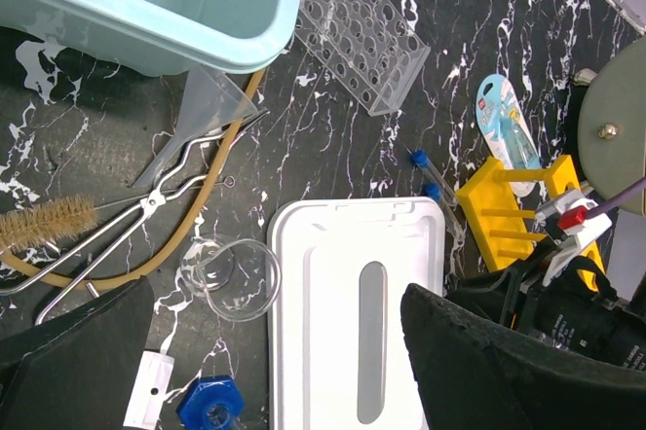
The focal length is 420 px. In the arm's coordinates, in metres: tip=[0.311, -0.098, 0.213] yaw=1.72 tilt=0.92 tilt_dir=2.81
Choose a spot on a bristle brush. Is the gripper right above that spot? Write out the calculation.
Bristle brush: at (7, 233)
Where the gripper would land: (142, 239)
Gap right in the image ≈ -0.085 m
Gap up in the image ≈ 0.010 m
Image right, in the arm's axes = (cos(yaw), sin(yaw)) = (cos(1.72), sin(1.72)) = (-0.149, 0.989)
Image up, in the arm's axes = (-sin(yaw), cos(yaw)) = (-0.989, -0.149)
Move = gap right × image right + gap up × image up = -0.085 × (-0.149, 0.989) + 0.010 × (-0.989, -0.149) = (0.003, -0.086) m
New position = tip + move = (0.311, -0.098) + (0.003, -0.086) = (0.314, -0.184) m
Distance to move = √(0.003² + (-0.086)²) = 0.086 m
Lined up (within 0.02 m)? 0.086 ≥ 0.02, so no
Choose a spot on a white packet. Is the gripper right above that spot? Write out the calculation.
White packet: at (150, 389)
Where the gripper would land: (142, 239)
Gap right in the image ≈ 0.002 m
Gap up in the image ≈ -0.118 m
Image right, in the arm's axes = (cos(yaw), sin(yaw)) = (cos(1.72), sin(1.72)) = (-0.149, 0.989)
Image up, in the arm's axes = (-sin(yaw), cos(yaw)) = (-0.989, -0.149)
Move = gap right × image right + gap up × image up = 0.002 × (-0.149, 0.989) + (-0.118) × (-0.989, -0.149) = (0.116, 0.020) m
New position = tip + move = (0.311, -0.098) + (0.116, 0.020) = (0.427, -0.078) m
Distance to move = √(0.116² + 0.020²) = 0.118 m
Lined up (within 0.02 m)? 0.118 ≥ 0.02, so no
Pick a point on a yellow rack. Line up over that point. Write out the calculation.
Yellow rack: at (519, 215)
Where the gripper would land: (142, 239)
Gap right in the image ≈ 0.388 m
Gap up in the image ≈ 0.011 m
Image right, in the arm's axes = (cos(yaw), sin(yaw)) = (cos(1.72), sin(1.72)) = (-0.149, 0.989)
Image up, in the arm's axes = (-sin(yaw), cos(yaw)) = (-0.989, -0.149)
Move = gap right × image right + gap up × image up = 0.388 × (-0.149, 0.989) + 0.011 × (-0.989, -0.149) = (-0.069, 0.382) m
New position = tip + move = (0.311, -0.098) + (-0.069, 0.382) = (0.242, 0.284) m
Distance to move = √((-0.069)² + 0.382²) = 0.388 m
Lined up to begin with (within 0.02 m)? 0.388 ≥ 0.02, so no
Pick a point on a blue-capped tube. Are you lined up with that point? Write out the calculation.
Blue-capped tube: at (215, 412)
Where the gripper would land: (142, 239)
Gap right in the image ≈ 0.055 m
Gap up in the image ≈ -0.150 m
Image right, in the arm's axes = (cos(yaw), sin(yaw)) = (cos(1.72), sin(1.72)) = (-0.149, 0.989)
Image up, in the arm's axes = (-sin(yaw), cos(yaw)) = (-0.989, -0.149)
Move = gap right × image right + gap up × image up = 0.055 × (-0.149, 0.989) + (-0.150) × (-0.989, -0.149) = (0.140, 0.077) m
New position = tip + move = (0.311, -0.098) + (0.140, 0.077) = (0.451, -0.021) m
Distance to move = √(0.140² + 0.077²) = 0.160 m
Lined up (within 0.02 m)? 0.160 ≥ 0.02, so no
